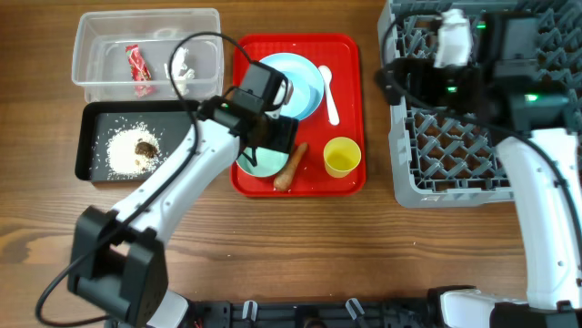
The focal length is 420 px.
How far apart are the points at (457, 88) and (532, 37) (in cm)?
10.4
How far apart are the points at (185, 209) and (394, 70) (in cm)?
34.2
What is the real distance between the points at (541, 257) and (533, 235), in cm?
2.3
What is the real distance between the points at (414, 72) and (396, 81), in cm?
2.7
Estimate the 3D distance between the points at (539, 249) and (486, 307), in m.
0.153
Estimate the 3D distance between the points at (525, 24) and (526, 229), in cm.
22.6
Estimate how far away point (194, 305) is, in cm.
71.2
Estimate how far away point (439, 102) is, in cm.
58.8
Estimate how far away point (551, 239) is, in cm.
40.3
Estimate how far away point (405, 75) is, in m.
0.589
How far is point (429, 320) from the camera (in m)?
0.714
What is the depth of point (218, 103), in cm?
56.7
